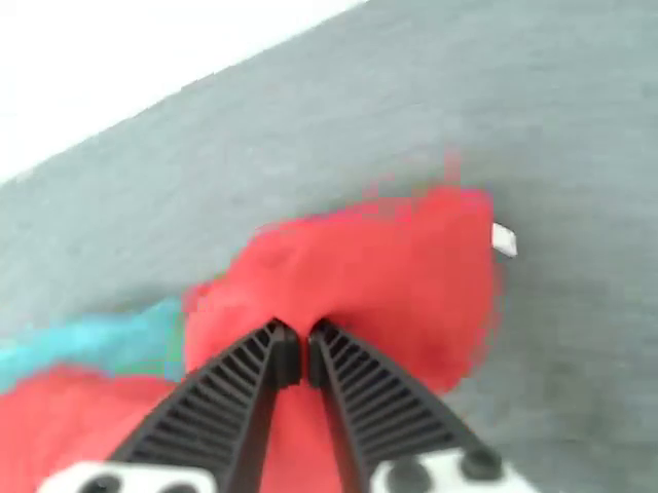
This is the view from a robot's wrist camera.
Q: the depth at the spot at pixel 500,409 (centimeters)? No need to be exact. Digits only.
A: 26
Q: Can you tell if the spot at pixel 64,40 is more than 74 centimetres away from the camera? Return a boolean.
A: False
Q: How far from the camera would you say the spot at pixel 367,205 is (centimeters)? No need to be exact. Digits only.
A: 32
Q: So which is further, the spot at pixel 476,54 or the spot at pixel 596,239?
A: spot at pixel 476,54
Q: Can you tell if the spot at pixel 604,79 is more than 13 centimetres away from the camera? Return a boolean.
A: True
Q: what's the real distance the spot at pixel 569,461 to the spot at pixel 500,409
In centimeters, please. No need to be exact. Digits only.
A: 4
Q: quick q: the spot at pixel 569,461 under 55 centimetres from the cam? Return a boolean.
A: True
